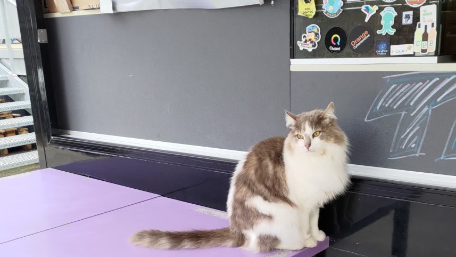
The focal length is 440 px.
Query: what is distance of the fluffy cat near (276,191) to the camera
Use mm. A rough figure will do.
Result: 1188 mm
